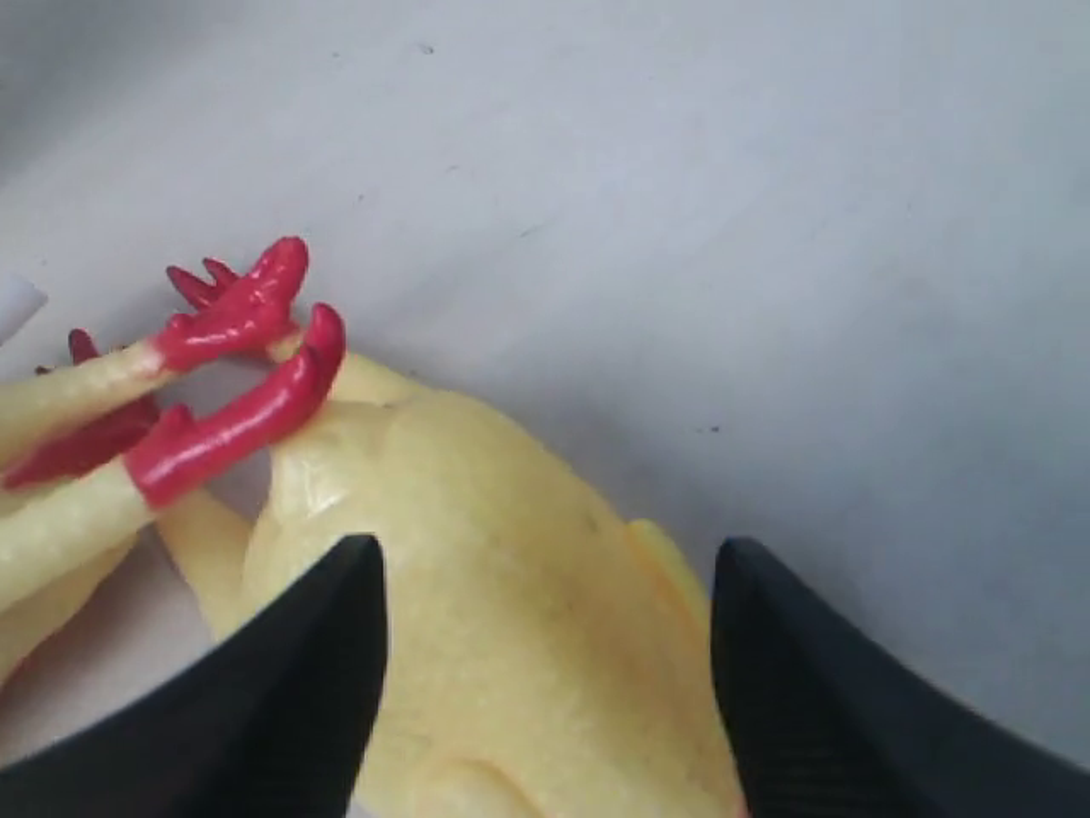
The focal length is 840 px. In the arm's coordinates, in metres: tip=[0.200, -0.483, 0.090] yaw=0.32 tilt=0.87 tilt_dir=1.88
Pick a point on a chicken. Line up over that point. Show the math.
Chicken: pixel (550, 694)
Spot straight below the gripper: (549, 652)
Gap right in the image ≈ 0.001 m
Gap up in the image ≈ -0.008 m
Image right, in the arm's axes = (cos(yaw), sin(yaw)) = (cos(0.32), sin(0.32)) = (0.949, 0.315)
Image up, in the arm's axes = (-sin(yaw), cos(yaw)) = (-0.315, 0.949)
Move = gap right · image right + gap up · image up = 0.001 · (0.949, 0.315) + (-0.008) · (-0.315, 0.949) = (0.003, -0.007) m
Target = tip + move = (0.200, -0.483) + (0.003, -0.007) = (0.203, -0.490) m
Length of the move = √(0.003² + (-0.007)²) = 0.008 m
Already lined up (within 0.02 m)? 0.008 < 0.02, so yes
